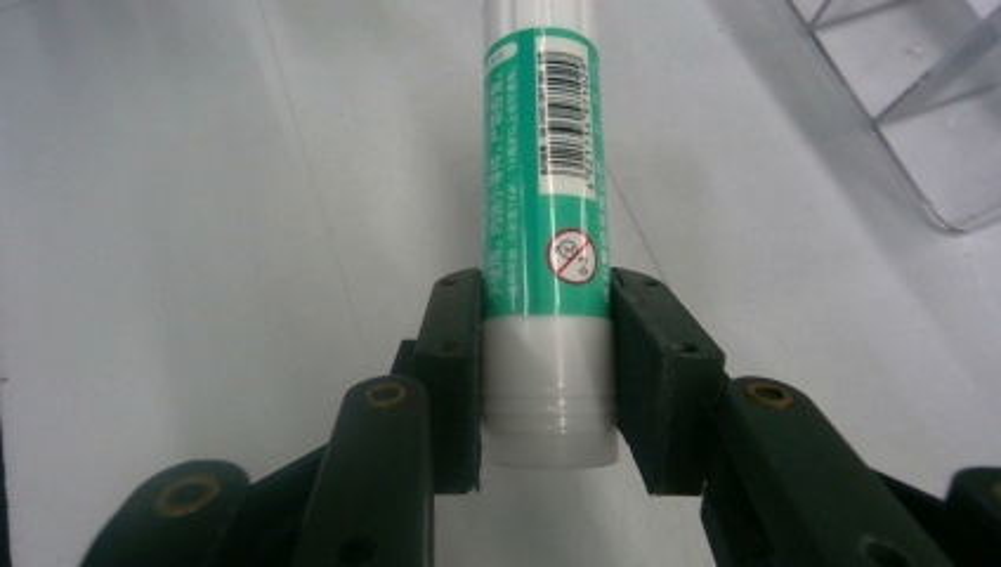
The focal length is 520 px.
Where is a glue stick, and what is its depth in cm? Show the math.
Position in the image: (546, 324)
Edges: (485, 233), (605, 233)
Apparent span = 605 - 485 = 120 px
True span ≈ 1.9 cm
Distance from the camera = focal length · true span / apparent span = 520 · 1.9 / 120 = 8.2 cm
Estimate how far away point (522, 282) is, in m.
0.079
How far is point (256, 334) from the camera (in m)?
0.155
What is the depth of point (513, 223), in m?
0.081
